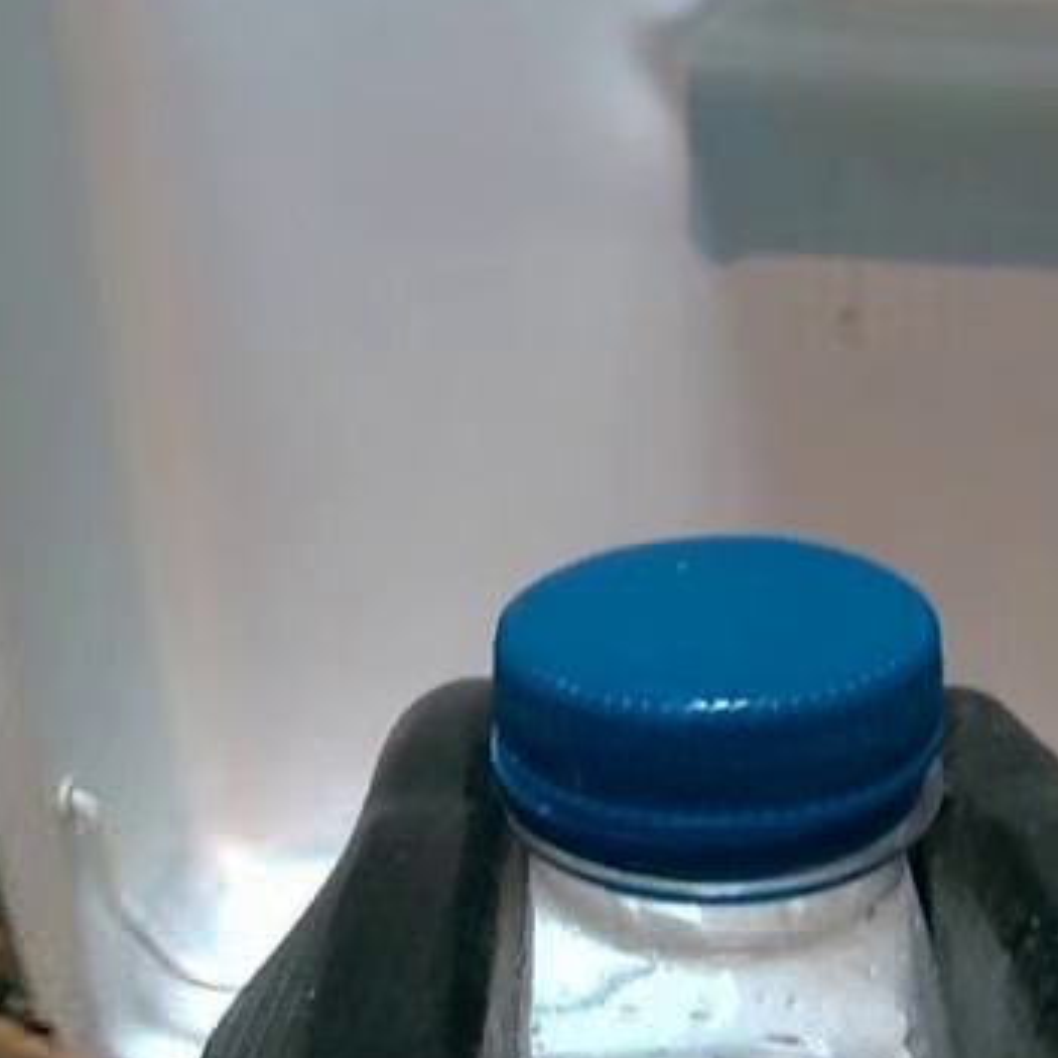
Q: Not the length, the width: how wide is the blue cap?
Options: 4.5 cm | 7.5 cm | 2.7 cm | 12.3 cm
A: 2.7 cm
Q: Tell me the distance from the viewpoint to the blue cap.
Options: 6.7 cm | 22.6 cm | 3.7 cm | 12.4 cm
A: 6.7 cm
